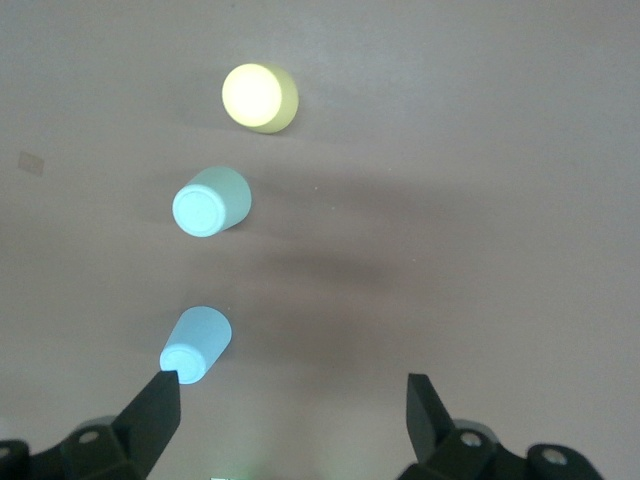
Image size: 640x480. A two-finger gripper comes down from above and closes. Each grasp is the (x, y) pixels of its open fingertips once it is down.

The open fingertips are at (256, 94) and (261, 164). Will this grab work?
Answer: No

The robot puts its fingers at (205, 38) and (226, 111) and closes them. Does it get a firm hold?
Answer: No

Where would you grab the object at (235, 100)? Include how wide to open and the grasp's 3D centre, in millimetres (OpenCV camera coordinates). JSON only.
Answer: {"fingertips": [[255, 137], [269, 56]], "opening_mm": 79, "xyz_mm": [-60, -145, 391]}

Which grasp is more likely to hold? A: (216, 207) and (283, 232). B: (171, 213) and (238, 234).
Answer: B

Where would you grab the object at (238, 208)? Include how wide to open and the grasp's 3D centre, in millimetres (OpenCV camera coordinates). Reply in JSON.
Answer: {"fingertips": [[189, 172], [234, 234]], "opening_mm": 82, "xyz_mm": [-121, -42, 427]}

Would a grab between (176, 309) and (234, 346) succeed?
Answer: No

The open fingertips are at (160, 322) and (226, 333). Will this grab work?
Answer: No

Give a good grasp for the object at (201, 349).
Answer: [[163, 332], [222, 364]]

